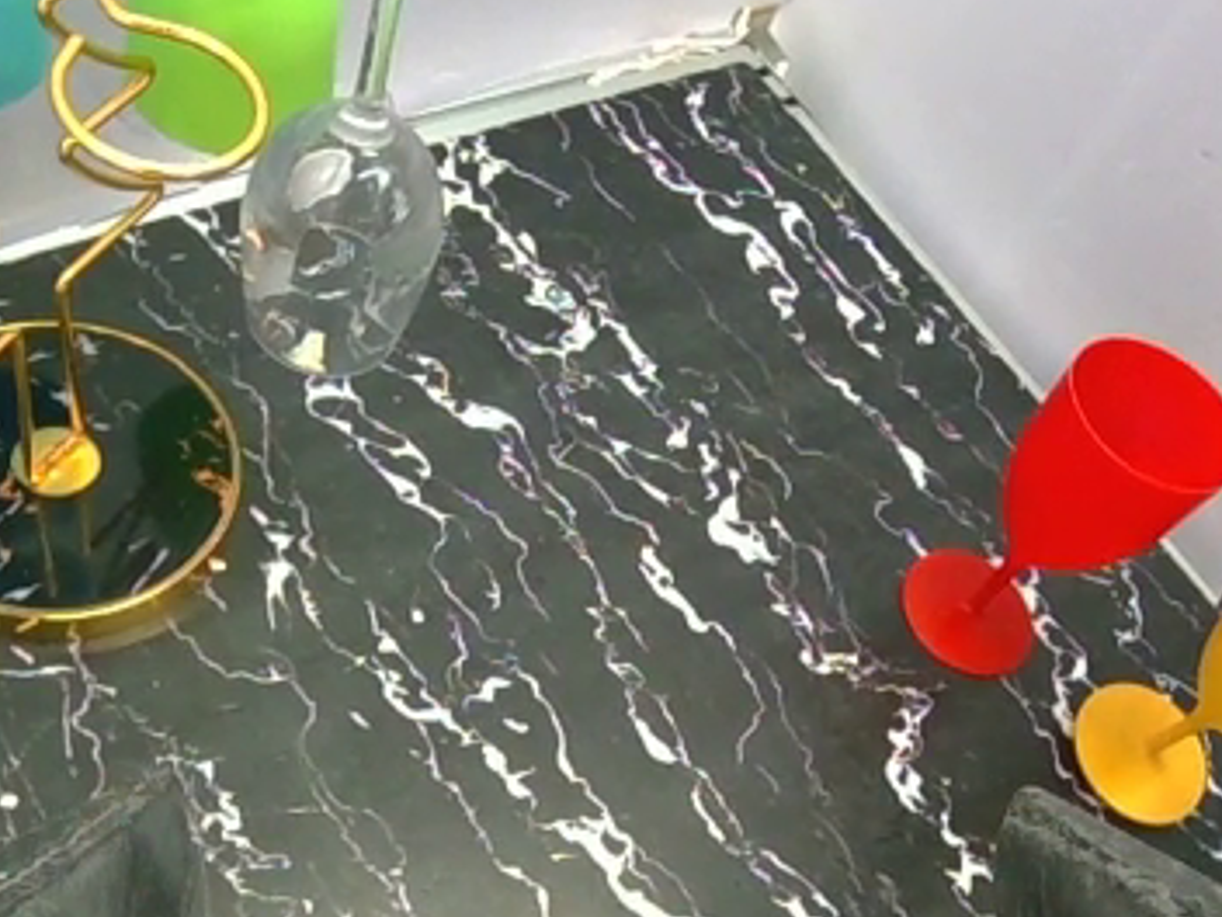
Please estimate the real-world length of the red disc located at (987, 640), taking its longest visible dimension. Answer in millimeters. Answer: 73 millimetres
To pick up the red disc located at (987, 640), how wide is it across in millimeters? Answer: 51 millimetres
